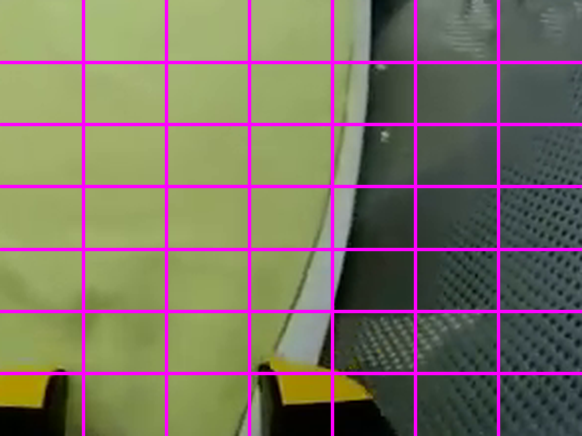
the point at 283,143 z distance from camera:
7.2 inches
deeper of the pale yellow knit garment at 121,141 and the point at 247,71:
the point at 247,71
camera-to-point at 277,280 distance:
5.9 inches
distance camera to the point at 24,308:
4.7 inches
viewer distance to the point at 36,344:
4.5 inches
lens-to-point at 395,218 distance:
6.7 inches
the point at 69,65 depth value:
7.2 inches
